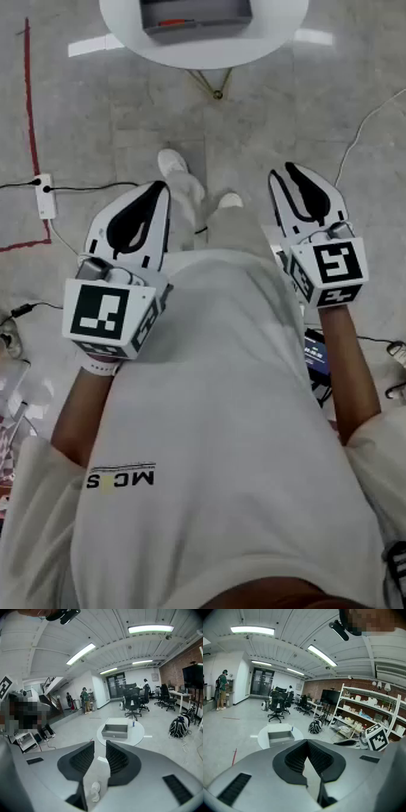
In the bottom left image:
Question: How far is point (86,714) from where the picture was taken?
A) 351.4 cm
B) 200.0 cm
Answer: A)

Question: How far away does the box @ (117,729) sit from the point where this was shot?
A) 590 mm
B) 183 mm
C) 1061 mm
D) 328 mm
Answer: A)

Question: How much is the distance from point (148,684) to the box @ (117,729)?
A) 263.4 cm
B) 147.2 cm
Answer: A)

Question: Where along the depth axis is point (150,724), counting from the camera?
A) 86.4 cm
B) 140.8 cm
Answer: B)

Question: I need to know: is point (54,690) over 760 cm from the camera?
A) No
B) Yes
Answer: A)

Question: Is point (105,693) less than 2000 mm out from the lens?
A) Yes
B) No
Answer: B)

